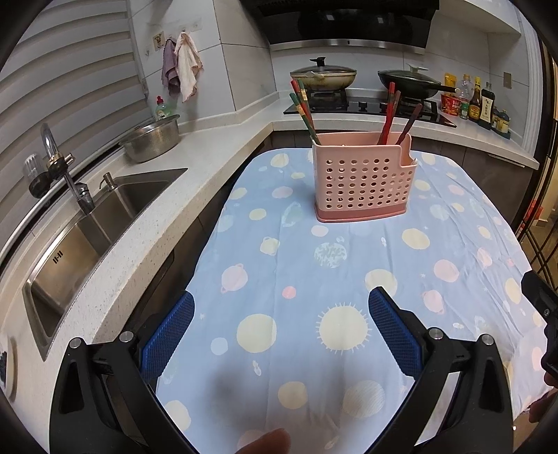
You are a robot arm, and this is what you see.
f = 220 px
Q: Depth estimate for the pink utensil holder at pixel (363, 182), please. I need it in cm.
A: Around 32.0 cm
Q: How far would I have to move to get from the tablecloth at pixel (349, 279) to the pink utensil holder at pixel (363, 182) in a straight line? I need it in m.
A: Around 0.154 m
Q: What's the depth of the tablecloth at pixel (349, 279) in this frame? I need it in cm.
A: Around 28.7 cm
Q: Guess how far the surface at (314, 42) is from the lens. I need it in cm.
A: Around 84.6 cm
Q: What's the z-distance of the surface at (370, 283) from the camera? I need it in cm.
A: Around 27.6 cm
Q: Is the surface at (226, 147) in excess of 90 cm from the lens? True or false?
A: False
